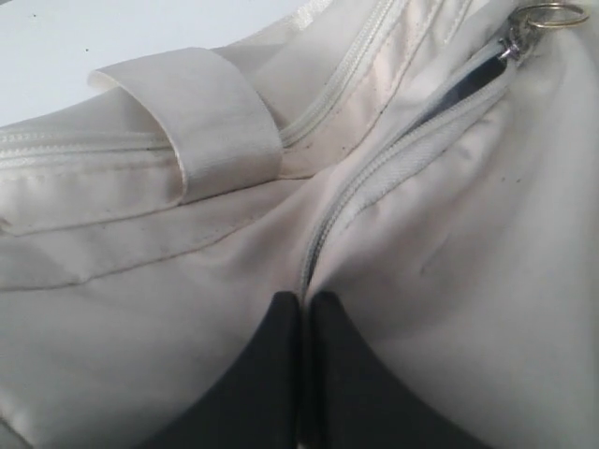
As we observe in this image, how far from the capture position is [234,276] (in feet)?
0.430

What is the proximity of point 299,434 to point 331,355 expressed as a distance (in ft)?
0.094

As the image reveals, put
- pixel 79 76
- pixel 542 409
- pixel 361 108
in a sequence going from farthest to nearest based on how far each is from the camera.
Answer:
pixel 79 76, pixel 361 108, pixel 542 409

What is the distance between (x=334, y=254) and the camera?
13.0cm

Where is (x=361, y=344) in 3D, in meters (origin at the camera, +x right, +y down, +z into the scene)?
(0.012, 0.027, 0.089)

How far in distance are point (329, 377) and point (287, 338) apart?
0.015 m

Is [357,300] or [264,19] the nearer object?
[357,300]

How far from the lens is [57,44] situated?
332 millimetres

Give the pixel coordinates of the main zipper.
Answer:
(346,200)

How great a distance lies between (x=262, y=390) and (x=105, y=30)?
33.7 cm

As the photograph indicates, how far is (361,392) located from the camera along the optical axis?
0.073 m

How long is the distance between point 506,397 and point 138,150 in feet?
0.397

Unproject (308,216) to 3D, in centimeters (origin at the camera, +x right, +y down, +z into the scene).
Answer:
(0.3, 0.4, 14.8)

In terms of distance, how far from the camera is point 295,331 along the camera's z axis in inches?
3.79

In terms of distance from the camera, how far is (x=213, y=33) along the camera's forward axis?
338 mm

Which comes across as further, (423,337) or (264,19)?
(264,19)

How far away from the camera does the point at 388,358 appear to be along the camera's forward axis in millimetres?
130

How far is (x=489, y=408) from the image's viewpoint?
0.414 ft
